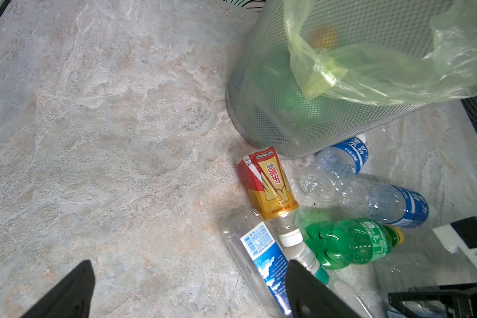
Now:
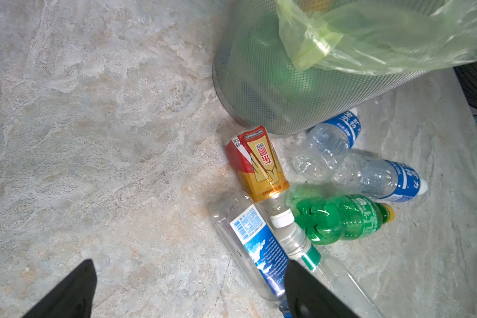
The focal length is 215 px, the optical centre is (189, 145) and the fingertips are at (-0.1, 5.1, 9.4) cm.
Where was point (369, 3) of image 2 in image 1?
[369, 45]
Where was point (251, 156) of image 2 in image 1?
[261, 175]
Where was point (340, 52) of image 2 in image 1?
[345, 84]
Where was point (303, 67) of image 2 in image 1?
[311, 95]
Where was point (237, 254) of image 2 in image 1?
[246, 270]
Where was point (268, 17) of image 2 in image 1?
[280, 51]
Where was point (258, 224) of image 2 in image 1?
[268, 241]
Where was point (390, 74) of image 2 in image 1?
[392, 105]
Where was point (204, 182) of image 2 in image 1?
[215, 198]
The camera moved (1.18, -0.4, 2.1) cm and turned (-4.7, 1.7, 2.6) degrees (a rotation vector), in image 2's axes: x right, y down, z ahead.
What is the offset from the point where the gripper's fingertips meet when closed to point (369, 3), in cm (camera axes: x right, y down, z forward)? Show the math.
Same point in image 1: (369, 45)
Lens distortion: small, but non-square pixels can throw off triangulation
Estimated depth: about 14.5 cm
Right of the camera: about 12.2 cm
Down from the camera: about -9.0 cm
From the fingertips = (right, down, depth) - fingertips = (12.2, -9.0, 14.5) - (-0.1, 5.1, 9.4) = (12.3, -14.1, 5.1) cm
Between the fingers? no
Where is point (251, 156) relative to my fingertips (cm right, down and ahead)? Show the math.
Same point in image 1: (261, 175)
Lens distortion: small
With the camera's turn undone = (261, 175) rotated by (4.7, -1.7, -2.6) degrees = (254, 154)
Parallax in x = 254 - 251 = 3 px, too small to triangulate
Estimated depth: about 29.4 cm
Right of the camera = (x - centre x) * depth / focal length = (251 - 189) * 29.4 / 215 = 8.5 cm
Down from the camera = (y - centre y) * depth / focal length = (156 - 145) * 29.4 / 215 = 1.5 cm
From the fingertips = (right, down, depth) - fingertips = (8.5, 1.5, 29.4) - (-0.1, 5.1, 9.4) = (8.6, -3.6, 20.0) cm
Between the fingers? no
